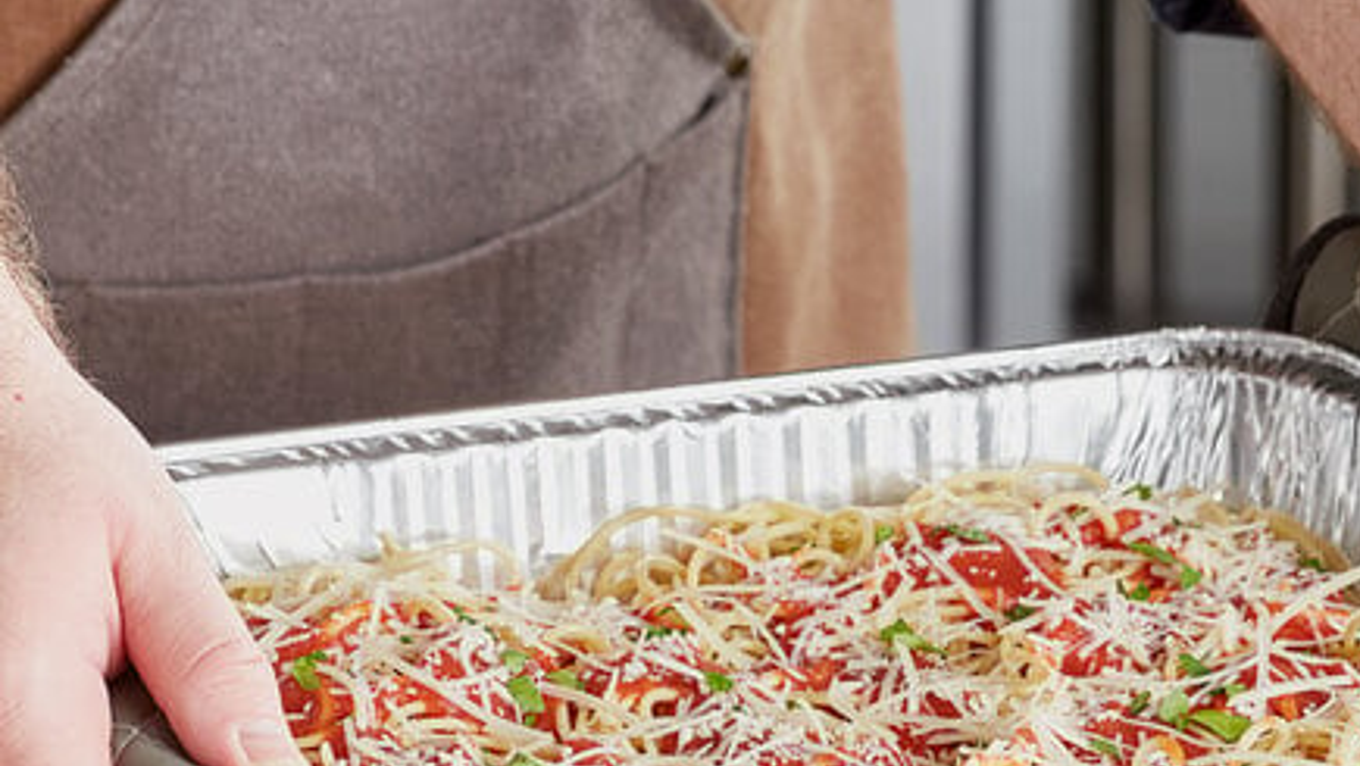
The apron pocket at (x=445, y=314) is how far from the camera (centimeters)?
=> 126.2 cm.
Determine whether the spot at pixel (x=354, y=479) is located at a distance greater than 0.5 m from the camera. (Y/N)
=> Y.
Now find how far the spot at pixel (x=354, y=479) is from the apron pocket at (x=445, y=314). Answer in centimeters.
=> 16.6 cm.
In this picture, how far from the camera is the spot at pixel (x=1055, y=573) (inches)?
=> 42.2 in.
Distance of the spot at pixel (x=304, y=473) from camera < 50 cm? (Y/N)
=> N.
